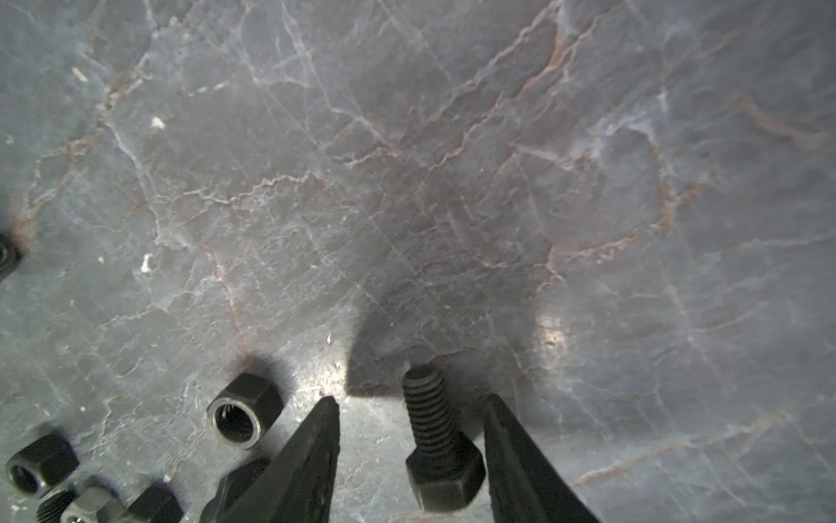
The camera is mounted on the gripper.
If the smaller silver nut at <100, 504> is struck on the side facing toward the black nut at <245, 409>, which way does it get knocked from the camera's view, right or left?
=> left
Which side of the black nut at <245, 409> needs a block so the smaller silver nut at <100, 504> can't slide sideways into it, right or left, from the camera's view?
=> left
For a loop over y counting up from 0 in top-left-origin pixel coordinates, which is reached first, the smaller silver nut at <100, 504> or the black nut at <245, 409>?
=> the black nut
